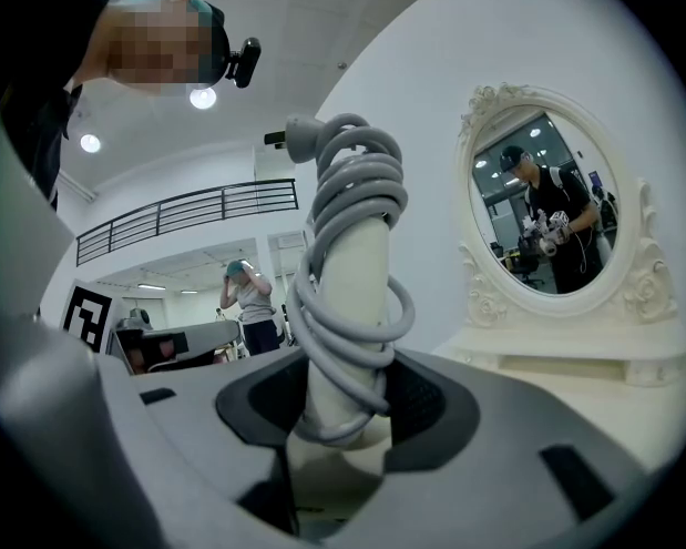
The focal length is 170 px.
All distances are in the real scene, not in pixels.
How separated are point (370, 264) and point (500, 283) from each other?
57.7cm

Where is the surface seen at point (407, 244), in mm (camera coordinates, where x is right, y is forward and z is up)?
(336, 833, 156)

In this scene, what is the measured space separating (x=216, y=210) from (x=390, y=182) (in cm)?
408.9

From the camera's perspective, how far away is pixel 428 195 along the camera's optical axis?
24.89 inches

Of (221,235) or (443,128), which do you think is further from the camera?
(221,235)

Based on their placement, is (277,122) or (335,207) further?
(277,122)

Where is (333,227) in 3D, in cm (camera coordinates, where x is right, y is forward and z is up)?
(-0.6, 9.0, 2.6)

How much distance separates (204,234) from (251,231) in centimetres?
92.5

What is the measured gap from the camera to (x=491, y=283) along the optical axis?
439 millimetres

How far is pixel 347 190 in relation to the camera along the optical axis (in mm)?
88

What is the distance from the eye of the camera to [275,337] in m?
1.604

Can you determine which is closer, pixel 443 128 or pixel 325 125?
pixel 325 125

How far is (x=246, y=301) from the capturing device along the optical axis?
1495 millimetres

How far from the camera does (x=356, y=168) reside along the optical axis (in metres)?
0.083

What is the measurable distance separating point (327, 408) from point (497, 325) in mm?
647

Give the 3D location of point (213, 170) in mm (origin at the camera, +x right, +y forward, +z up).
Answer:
(-3145, 3032, 2466)

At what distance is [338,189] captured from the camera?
88mm

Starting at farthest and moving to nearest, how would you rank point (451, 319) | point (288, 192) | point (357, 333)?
point (288, 192), point (451, 319), point (357, 333)

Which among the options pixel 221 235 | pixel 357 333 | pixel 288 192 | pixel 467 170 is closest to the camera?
pixel 357 333

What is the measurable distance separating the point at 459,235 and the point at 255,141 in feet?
16.182

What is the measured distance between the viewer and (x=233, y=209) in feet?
9.767

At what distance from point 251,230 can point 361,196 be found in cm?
344.7

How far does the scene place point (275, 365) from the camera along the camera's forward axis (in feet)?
0.243
